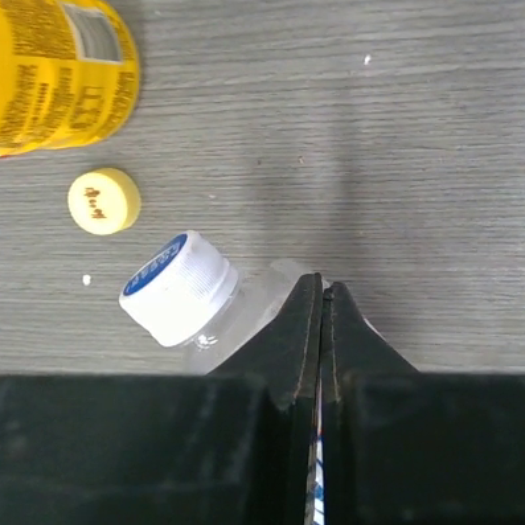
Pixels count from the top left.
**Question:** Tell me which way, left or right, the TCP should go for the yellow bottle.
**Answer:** Left.

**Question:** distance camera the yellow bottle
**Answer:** Approx. 15.7 cm.

